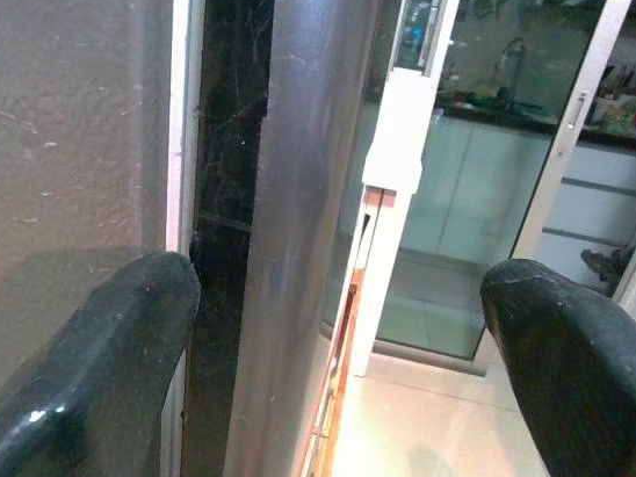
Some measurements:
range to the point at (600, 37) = 1.11 metres
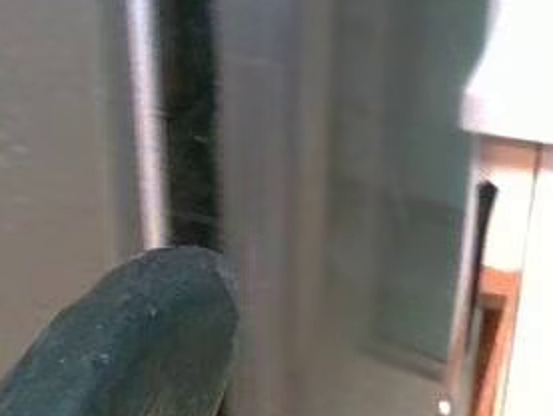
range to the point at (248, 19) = 0.16 metres
